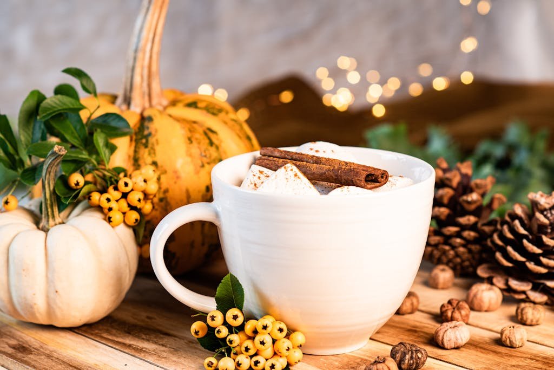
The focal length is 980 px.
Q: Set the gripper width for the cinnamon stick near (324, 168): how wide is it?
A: 12 millimetres
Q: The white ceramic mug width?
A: 127 millimetres
